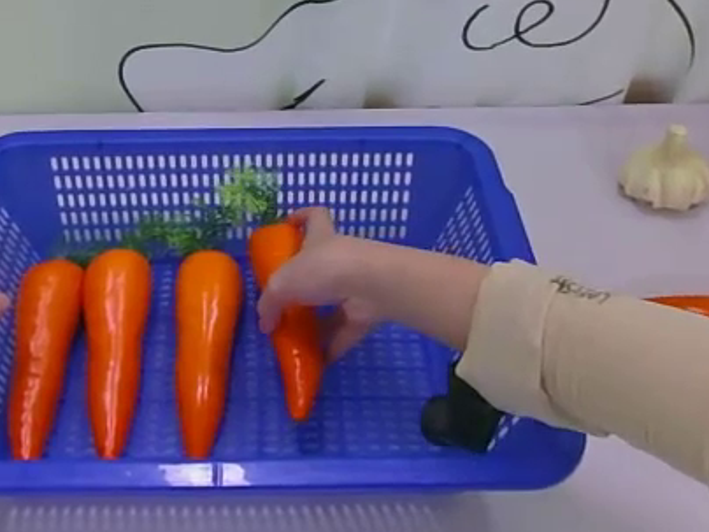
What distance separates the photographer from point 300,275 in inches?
17.61

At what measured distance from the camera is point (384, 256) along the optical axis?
0.413m

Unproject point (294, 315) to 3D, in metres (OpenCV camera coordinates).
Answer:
(-0.035, 0.031, 0.502)

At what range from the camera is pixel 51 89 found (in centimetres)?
70.4

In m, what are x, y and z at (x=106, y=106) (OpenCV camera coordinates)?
(-0.221, -0.154, 0.716)

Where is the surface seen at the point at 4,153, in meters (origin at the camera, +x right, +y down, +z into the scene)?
(-0.234, -0.081, 0.536)

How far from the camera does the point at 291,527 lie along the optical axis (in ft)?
1.628

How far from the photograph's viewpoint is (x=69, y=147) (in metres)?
0.549

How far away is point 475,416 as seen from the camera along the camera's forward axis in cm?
42.4

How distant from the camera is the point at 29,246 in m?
0.569

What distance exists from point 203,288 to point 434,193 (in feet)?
0.566

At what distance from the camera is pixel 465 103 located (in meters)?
0.753

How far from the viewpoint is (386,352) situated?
57.0cm

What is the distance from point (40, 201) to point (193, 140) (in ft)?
0.405

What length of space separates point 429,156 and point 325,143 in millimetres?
71
